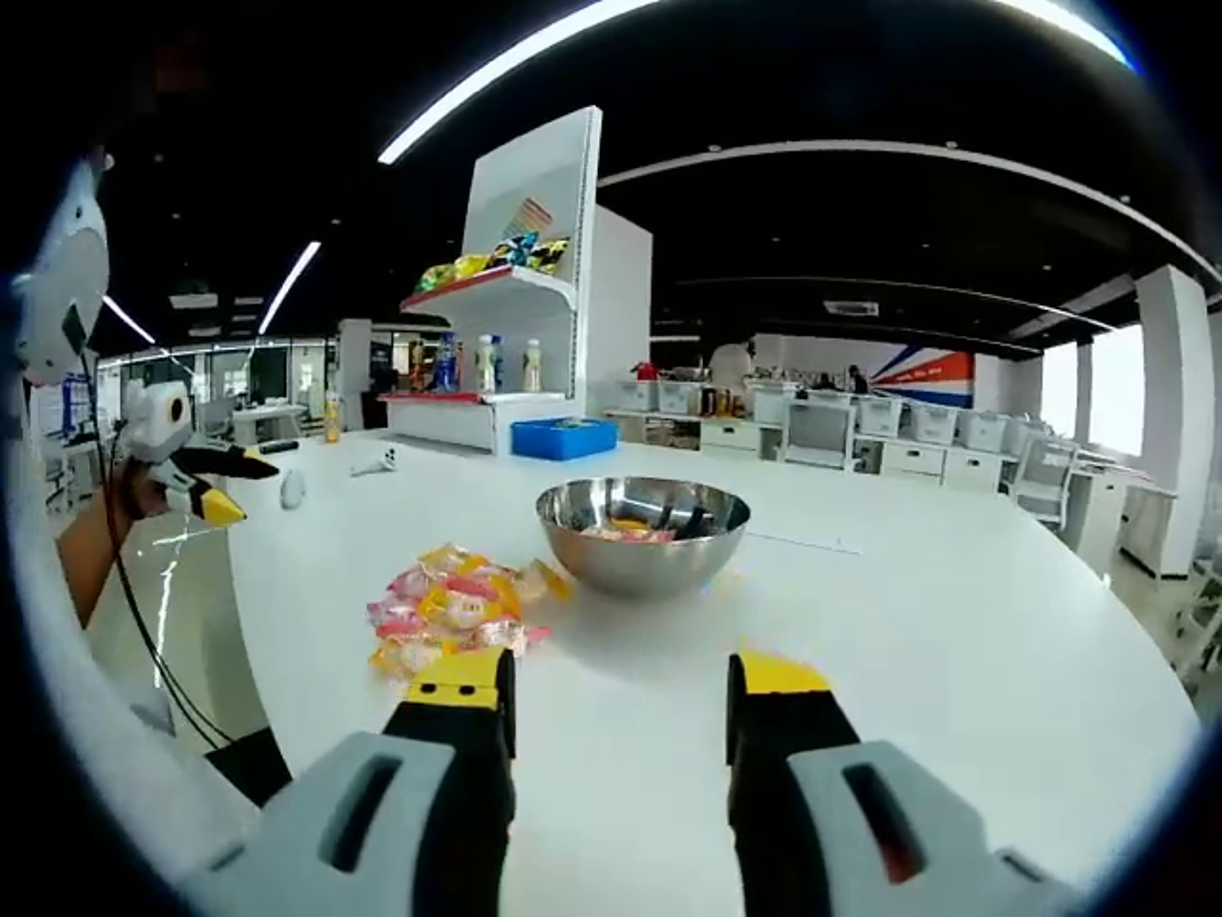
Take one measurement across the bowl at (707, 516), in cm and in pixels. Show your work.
Actual size ≈ 15.5 cm
Opposite edges: (548, 538), (739, 538)
Size in the image = 739 - 548 = 191 px
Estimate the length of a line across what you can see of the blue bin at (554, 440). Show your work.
Actual size ≈ 30.5 cm
Opposite edges: (512, 439), (615, 439)
Size in the image = 615 - 512 = 103 px
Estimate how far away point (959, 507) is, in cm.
65.1
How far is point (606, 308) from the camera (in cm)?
318.7
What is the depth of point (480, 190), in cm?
146.0
